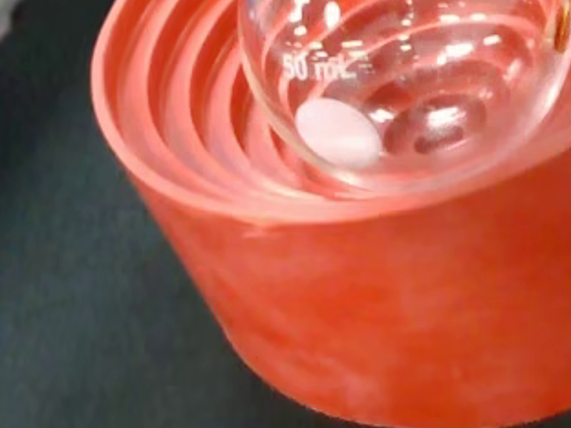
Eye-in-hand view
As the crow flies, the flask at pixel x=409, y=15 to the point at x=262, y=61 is 22mm.
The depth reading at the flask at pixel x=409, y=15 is 154mm.
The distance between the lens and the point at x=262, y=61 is 161mm.
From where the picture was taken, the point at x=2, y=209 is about 234mm away.
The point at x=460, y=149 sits 157mm from the camera.
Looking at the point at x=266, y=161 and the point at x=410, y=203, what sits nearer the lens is the point at x=410, y=203.
